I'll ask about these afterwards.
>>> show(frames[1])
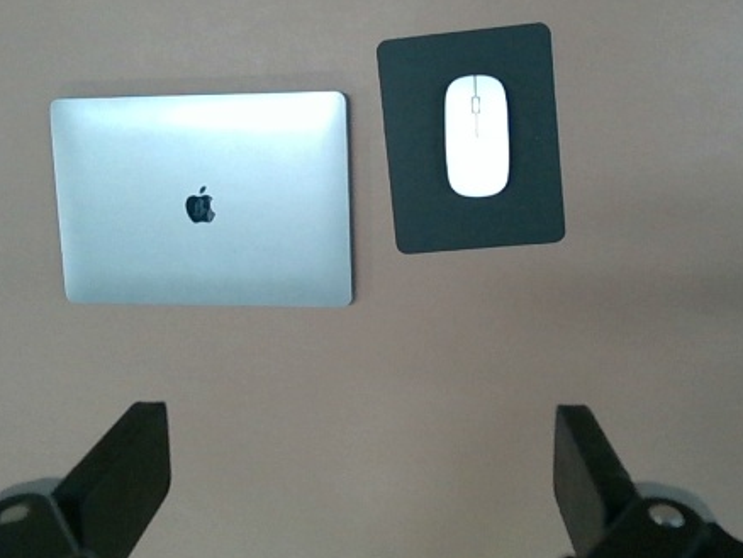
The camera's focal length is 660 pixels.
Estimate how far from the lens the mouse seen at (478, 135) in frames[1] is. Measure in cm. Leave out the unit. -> 61.3
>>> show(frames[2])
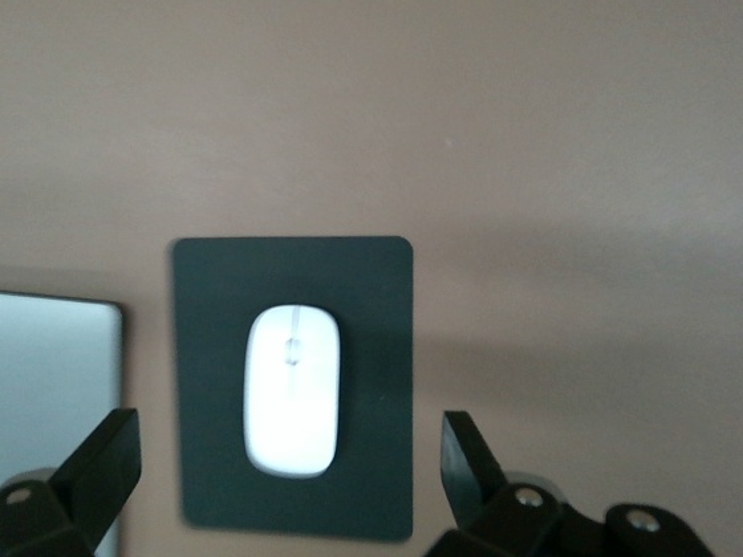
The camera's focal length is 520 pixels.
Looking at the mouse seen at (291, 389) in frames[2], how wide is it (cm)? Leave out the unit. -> 6.0
